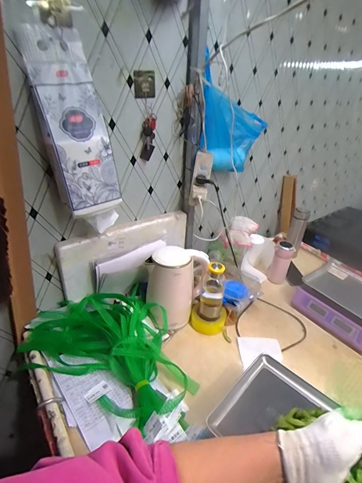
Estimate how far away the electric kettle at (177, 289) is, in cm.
85.4
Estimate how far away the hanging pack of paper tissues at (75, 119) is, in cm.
61.9
